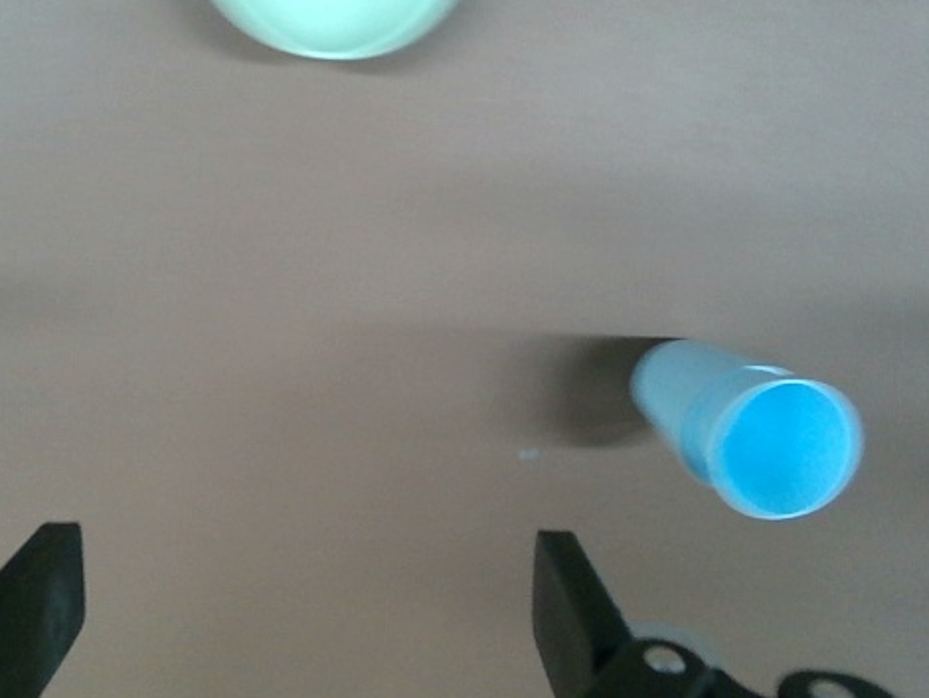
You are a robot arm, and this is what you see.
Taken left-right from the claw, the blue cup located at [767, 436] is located 23.2 cm right.
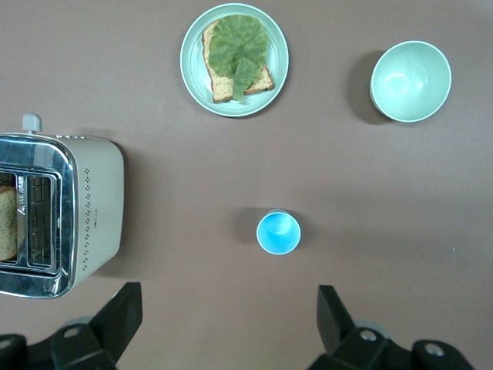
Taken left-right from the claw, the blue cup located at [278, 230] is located 6.8 cm right.
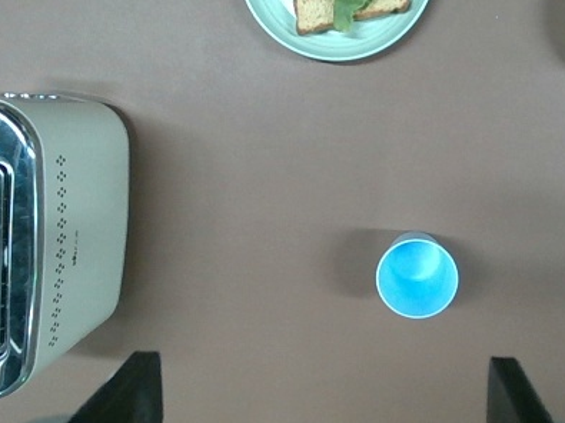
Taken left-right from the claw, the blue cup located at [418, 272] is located 7.1 cm right.
